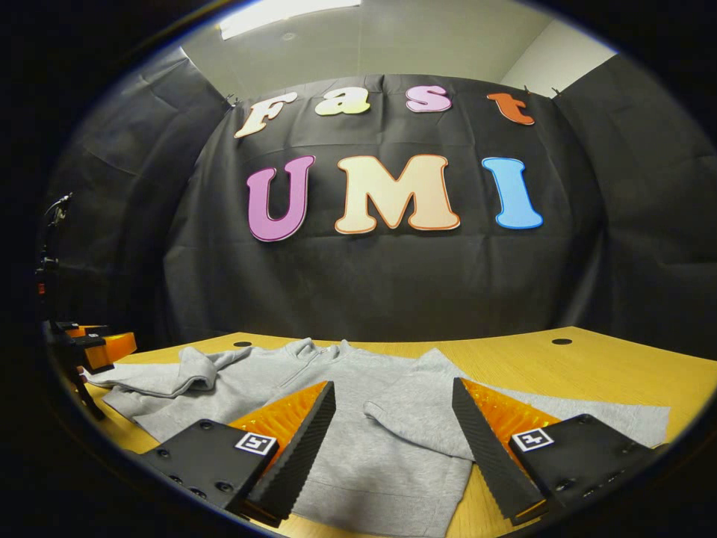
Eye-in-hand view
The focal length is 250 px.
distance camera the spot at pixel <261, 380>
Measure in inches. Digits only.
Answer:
13.6
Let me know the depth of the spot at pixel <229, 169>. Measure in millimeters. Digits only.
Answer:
815
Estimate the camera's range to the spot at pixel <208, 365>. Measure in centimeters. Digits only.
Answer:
34.0
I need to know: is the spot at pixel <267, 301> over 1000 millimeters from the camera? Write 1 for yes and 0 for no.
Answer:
0
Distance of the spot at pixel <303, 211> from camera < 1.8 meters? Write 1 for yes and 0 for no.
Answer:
1
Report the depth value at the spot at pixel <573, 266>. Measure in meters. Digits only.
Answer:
0.583
